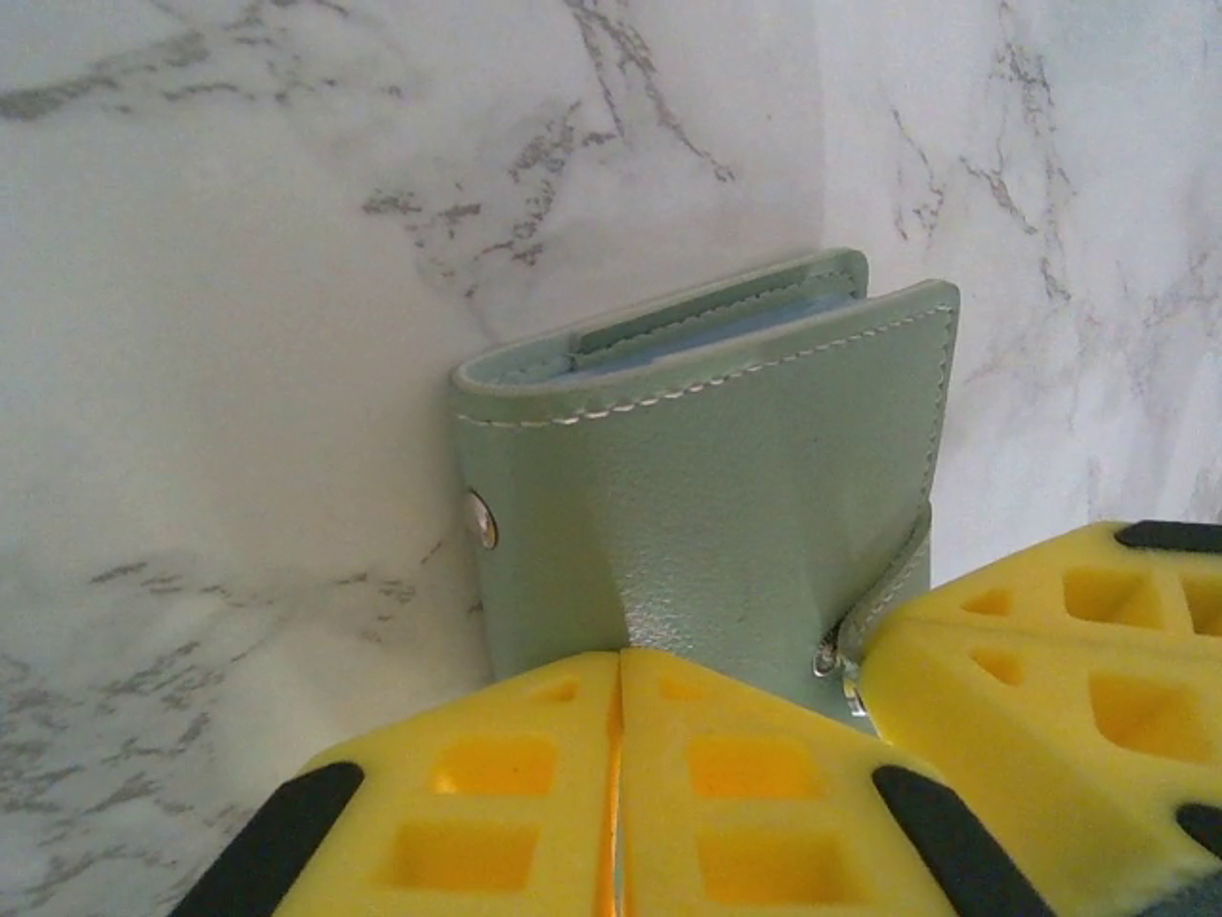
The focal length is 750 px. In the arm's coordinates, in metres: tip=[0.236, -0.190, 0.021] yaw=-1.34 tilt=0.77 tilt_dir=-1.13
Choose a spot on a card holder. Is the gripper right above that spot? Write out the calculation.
Card holder: at (707, 497)
Where the gripper would land: (552, 643)
Error right in the picture ≈ 0.009 m
Error up in the picture ≈ 0.026 m
Picture right, in the arm's axes = (cos(yaw), sin(yaw)) = (cos(-1.34), sin(-1.34)) = (0.229, -0.973)
Picture up, in the arm's axes = (-sin(yaw), cos(yaw)) = (0.973, 0.229)
Move = error right · picture right + error up · picture up = 0.009 · (0.229, -0.973) + 0.026 · (0.973, 0.229) = (0.027, -0.003) m
Target = tip + move = (0.236, -0.190) + (0.027, -0.003) = (0.263, -0.193) m
Distance to move = √(0.027² + (-0.003)²) = 0.027 m
Lined up (within 0.02 m)? 0.027 ≥ 0.02, so no
